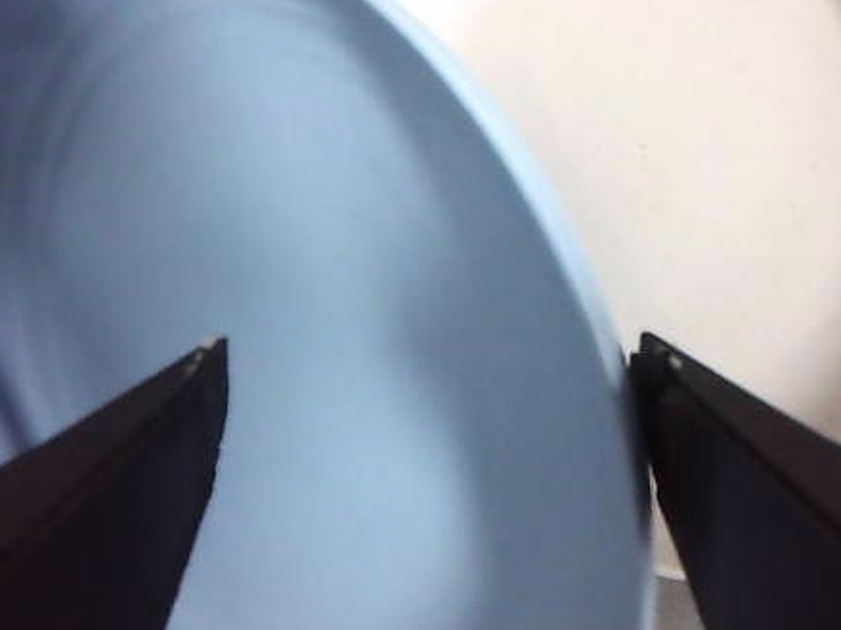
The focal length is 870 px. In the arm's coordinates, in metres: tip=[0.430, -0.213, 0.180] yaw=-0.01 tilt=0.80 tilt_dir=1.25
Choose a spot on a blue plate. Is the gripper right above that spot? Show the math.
Blue plate: pixel (287, 306)
Where the gripper would land: (354, 416)
Gap right in the picture ≈ -0.015 m
Gap up in the picture ≈ 0.024 m
Picture right, in the arm's axes = (cos(yaw), sin(yaw)) = (cos(-0.01), sin(-0.01)) = (1.000, -0.010)
Picture up, in the arm's axes = (-sin(yaw), cos(yaw)) = (0.010, 1.000)
Move = gap right × picture right + gap up × picture up = -0.015 × (1.000, -0.010) + 0.024 × (0.010, 1.000) = (-0.015, 0.024) m
Target = tip + move = (0.430, -0.213) + (-0.015, 0.024) = (0.415, -0.189) m
Distance to move = √((-0.015)² + 0.024²) = 0.028 m
Lined up (within 0.02 m)? 0.028 ≥ 0.02, so no
